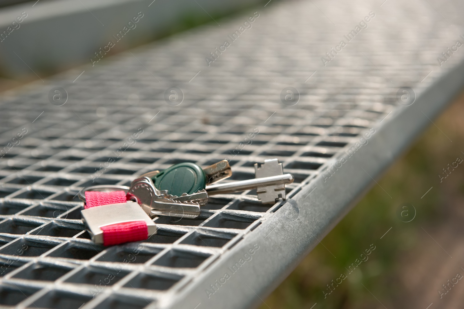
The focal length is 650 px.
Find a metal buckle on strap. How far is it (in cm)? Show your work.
Pixel: (114, 217)
Edges: (82, 221), (147, 216)
Span in the image = sqrt((147 - 82)**2 + (221 - 216)**2) = 65 px
Real span ~ 3.7 cm
Distance from the camera = focal length * real span / span in the image = 650 * 3.7 / 65 = 37.0 cm
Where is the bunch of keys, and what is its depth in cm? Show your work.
Pixel: (194, 188)
Edges: (82, 199), (292, 175)
Span in the image = sqrt((292 - 82)**2 + (199 - 175)**2) = 211 px
Real span ~ 12.9 cm
Distance from the camera = focal length * real span / span in the image = 650 * 12.9 / 211 = 39.7 cm
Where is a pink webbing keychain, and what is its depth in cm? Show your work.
Pixel: (115, 218)
Edges: (84, 206), (155, 232)
Span in the image = sqrt((155 - 84)**2 + (232 - 206)**2) = 76 px
Real span ~ 4.2 cm
Distance from the camera = focal length * real span / span in the image = 650 * 4.2 / 76 = 35.9 cm
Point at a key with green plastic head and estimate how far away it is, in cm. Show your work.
Pixel: (189, 177)
Edges: (143, 175), (231, 171)
Span in the image = sqrt((231 - 143)**2 + (175 - 171)**2) = 88 px
Real span ~ 5.5 cm
Distance from the camera = focal length * real span / span in the image = 650 * 5.5 / 88 = 40.6 cm
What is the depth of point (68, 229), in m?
0.384
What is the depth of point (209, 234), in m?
0.358
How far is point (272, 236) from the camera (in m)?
0.348
